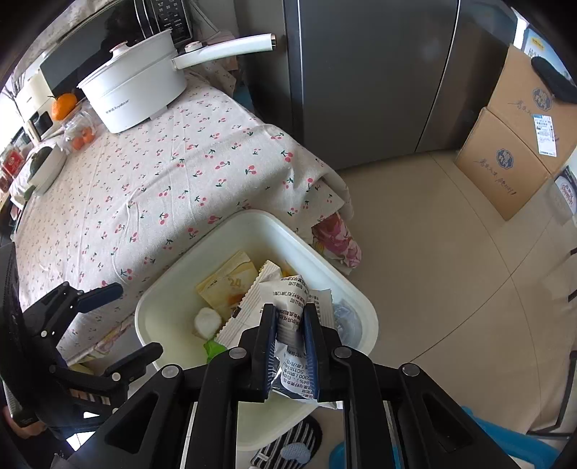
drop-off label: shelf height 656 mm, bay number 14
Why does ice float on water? Ice floats because it is less dense than liquid water.
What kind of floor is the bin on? The bin is on a beige tiled floor.
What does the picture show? A black gripper holds crumpled printed paper over a white bin of rubbish, beside a table with a floral cloth.
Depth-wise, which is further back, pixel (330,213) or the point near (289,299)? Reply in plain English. The more distant is pixel (330,213).
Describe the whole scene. A black gripper reaches over a white bin holding crumpled paper and other rubbish on a tiled floor. To the left, a table with a floral cloth holds a white pot with a long handle, an orange fruit and some containers. Cardboard boxes and a large dark grey appliance or cabinet stand in the background.
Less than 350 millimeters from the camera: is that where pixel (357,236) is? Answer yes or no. no
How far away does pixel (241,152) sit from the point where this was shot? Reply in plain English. It's about 239 millimeters away.
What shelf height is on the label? 656 mm
